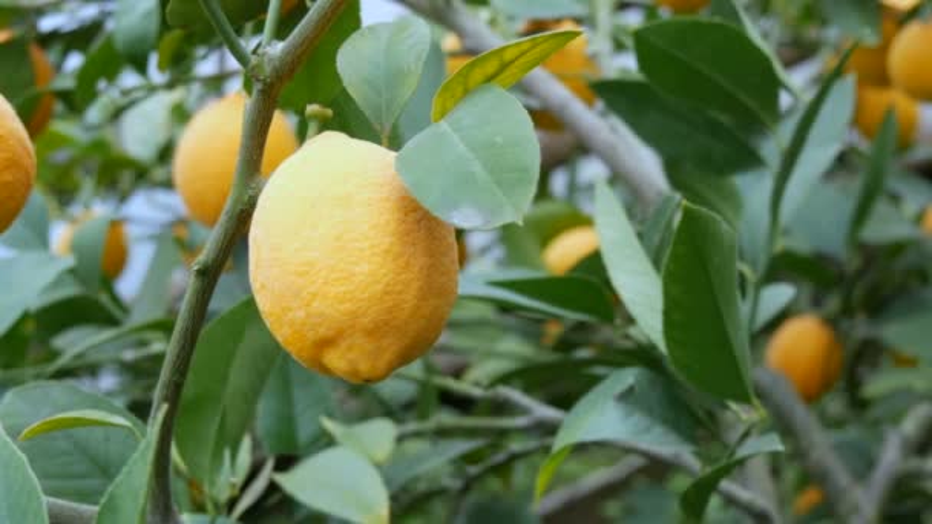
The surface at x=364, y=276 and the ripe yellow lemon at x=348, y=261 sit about 0.7 cm from each other.
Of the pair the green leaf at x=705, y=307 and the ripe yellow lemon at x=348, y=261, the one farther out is the green leaf.
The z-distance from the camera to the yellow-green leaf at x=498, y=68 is 66.6 cm.
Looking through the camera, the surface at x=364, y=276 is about 63.0 cm away.
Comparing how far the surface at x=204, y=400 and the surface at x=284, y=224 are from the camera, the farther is the surface at x=204, y=400.
